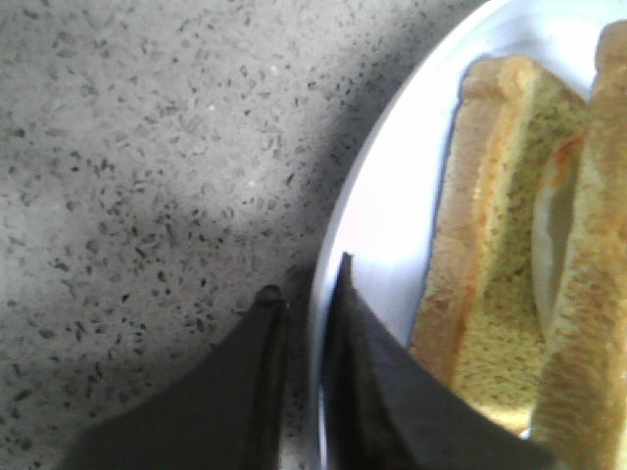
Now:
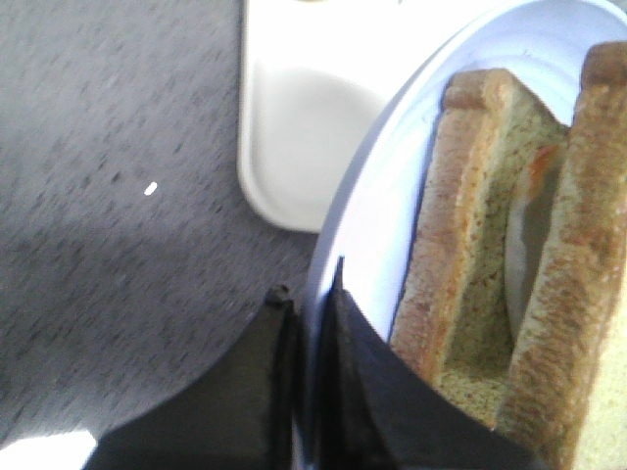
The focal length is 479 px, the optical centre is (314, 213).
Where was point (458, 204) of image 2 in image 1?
moved
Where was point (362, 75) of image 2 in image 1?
out of view
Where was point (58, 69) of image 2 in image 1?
out of view
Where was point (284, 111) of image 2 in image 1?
out of view
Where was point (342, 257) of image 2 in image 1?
moved
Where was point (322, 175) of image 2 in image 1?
out of view
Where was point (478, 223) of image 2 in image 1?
moved
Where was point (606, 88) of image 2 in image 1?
moved
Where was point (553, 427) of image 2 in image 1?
moved
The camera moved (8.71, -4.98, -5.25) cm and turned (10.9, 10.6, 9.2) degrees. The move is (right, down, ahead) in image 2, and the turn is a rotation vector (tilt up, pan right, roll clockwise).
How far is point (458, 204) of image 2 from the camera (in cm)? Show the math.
Same point in image 1: it moved, so can't triangulate
Depth by eye ≈ 15.4 cm
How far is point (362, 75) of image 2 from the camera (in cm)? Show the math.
Same point in image 1: out of view, so can't triangulate
Depth by eye ≈ 34.5 cm
